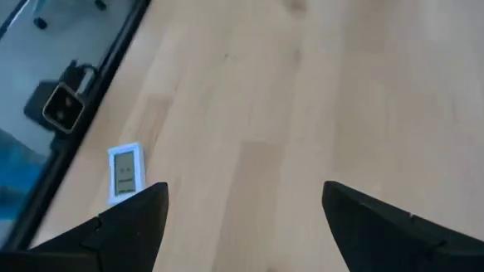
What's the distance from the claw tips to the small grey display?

21.4 cm

